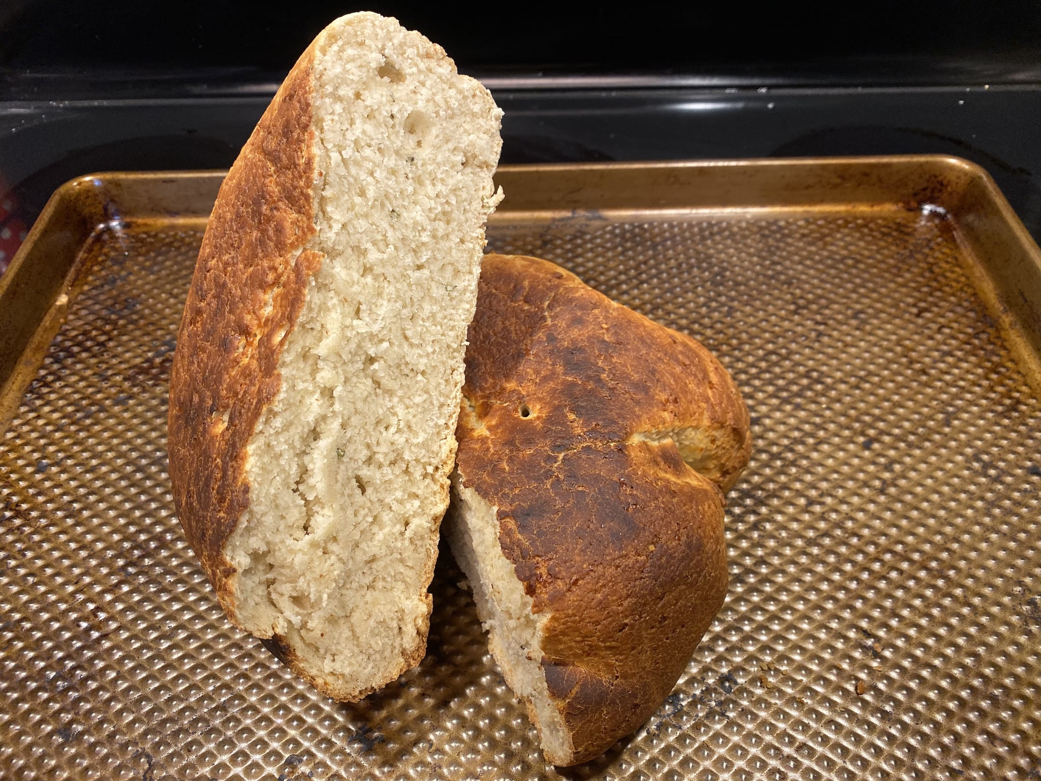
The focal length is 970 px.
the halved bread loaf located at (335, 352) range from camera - 28.7 cm
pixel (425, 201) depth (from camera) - 30.5 cm
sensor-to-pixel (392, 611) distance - 32.1 cm
